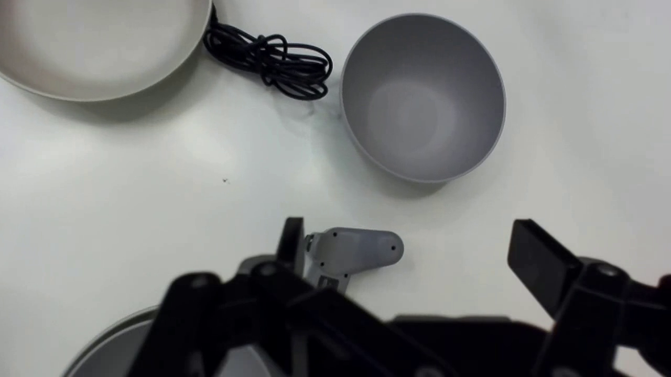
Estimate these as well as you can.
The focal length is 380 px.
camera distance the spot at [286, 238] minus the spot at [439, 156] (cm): -29.2
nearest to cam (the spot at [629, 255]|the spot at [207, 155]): spot at [207, 155]
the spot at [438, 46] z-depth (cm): 41.4
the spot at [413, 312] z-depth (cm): 41.5
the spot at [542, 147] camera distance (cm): 46.2
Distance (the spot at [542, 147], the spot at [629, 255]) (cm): 16.8
